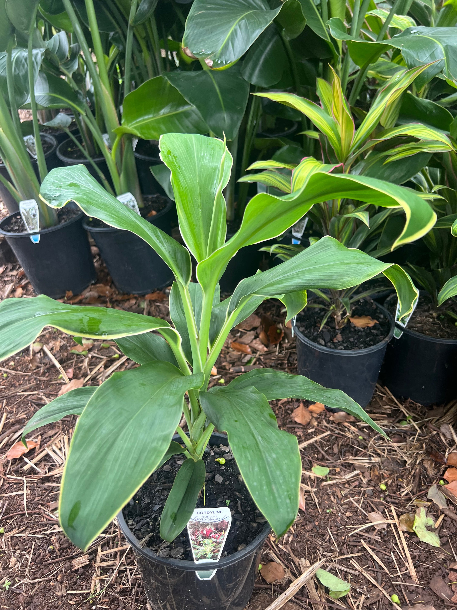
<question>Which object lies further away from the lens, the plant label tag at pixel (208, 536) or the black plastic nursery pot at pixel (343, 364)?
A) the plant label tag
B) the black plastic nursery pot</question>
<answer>B)</answer>
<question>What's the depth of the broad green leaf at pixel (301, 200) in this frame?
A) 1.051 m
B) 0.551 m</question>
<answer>B)</answer>
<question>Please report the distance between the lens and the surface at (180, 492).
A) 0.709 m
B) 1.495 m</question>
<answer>A)</answer>
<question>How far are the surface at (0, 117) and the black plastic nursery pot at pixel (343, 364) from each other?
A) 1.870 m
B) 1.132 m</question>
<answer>B)</answer>
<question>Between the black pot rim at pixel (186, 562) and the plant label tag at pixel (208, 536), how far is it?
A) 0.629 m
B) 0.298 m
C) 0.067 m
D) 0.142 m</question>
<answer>C)</answer>
